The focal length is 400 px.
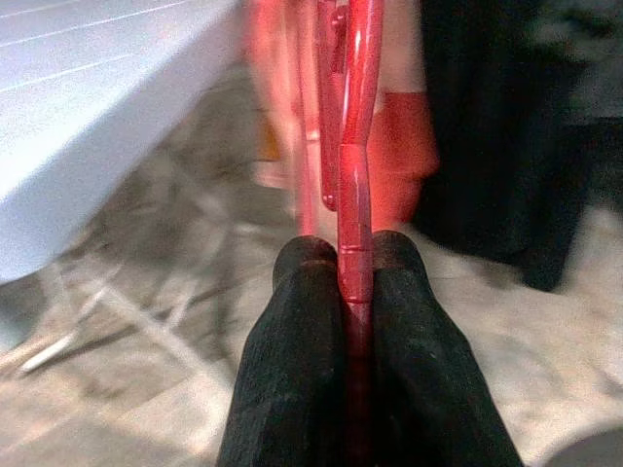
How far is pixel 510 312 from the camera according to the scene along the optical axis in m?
0.90

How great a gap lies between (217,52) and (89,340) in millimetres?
876

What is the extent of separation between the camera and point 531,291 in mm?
935

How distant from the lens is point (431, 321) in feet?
0.20

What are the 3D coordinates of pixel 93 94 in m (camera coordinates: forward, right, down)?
(0.238, -0.134, -0.086)

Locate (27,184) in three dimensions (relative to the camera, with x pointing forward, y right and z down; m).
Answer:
(0.185, -0.135, -0.024)

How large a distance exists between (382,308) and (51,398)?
104.8 centimetres

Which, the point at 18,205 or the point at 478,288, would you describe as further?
the point at 478,288

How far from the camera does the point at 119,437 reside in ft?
2.63

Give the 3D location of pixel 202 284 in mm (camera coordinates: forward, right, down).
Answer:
(1022, -288, 131)

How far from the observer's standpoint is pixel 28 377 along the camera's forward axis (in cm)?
89.3

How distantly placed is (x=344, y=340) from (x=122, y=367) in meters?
0.97

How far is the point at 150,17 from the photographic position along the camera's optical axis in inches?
13.09

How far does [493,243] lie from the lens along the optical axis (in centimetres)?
81.9

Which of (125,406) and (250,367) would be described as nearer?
(250,367)

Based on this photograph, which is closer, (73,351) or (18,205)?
(18,205)

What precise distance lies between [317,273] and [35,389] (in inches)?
42.17

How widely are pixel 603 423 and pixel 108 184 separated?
0.97 meters

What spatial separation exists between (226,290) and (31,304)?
0.51 m

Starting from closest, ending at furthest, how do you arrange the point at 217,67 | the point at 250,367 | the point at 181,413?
the point at 250,367 < the point at 217,67 < the point at 181,413

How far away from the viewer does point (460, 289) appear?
945 millimetres

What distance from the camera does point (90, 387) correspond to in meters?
0.87

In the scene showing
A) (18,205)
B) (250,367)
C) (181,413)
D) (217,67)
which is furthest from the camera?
(181,413)
